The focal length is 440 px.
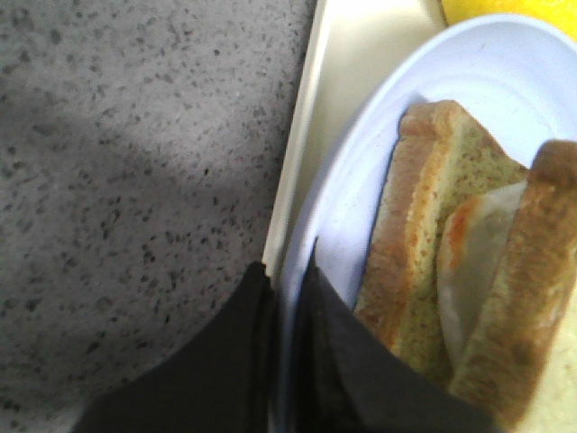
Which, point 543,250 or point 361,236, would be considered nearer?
point 543,250

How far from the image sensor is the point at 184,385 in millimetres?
63

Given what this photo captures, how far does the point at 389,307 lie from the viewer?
146 mm

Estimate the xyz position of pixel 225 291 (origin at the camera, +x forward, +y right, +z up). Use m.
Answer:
(0.152, -0.022, -0.033)

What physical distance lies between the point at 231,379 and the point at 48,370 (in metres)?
0.082

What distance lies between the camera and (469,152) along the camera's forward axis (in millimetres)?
160

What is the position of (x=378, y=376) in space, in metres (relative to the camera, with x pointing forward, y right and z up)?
(0.070, 0.014, -0.028)

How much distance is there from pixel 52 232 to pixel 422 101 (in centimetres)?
13.4

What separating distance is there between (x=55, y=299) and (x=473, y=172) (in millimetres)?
142

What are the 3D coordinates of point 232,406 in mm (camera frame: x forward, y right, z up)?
(58, -7, -27)

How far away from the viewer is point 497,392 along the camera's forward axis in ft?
0.389

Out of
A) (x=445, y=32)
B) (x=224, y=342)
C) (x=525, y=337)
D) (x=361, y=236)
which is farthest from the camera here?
(x=361, y=236)

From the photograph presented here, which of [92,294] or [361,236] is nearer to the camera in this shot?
[92,294]

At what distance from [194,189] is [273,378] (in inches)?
2.56

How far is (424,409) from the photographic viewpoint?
0.200ft

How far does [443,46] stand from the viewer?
15.9 cm

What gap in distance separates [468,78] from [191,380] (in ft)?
0.525

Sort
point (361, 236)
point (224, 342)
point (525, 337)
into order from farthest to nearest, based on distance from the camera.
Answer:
point (361, 236)
point (525, 337)
point (224, 342)

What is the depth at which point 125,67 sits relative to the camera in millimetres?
133

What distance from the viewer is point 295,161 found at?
6.16 inches

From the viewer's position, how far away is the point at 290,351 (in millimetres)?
109

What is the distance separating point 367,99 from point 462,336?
0.081m

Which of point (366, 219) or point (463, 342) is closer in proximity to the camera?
point (463, 342)
